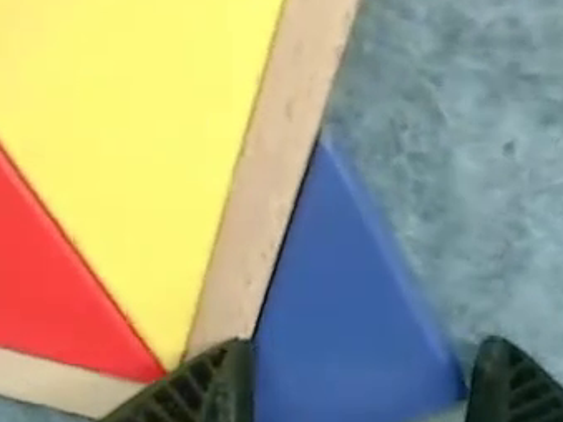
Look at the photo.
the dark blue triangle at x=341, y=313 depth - 11.6 cm.
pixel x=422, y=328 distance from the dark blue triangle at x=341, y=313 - 1.3 cm.
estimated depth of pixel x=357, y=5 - 10.1 cm.
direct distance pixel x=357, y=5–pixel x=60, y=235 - 5.2 cm.
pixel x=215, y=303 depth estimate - 11.1 cm.
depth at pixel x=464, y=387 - 12.2 cm.
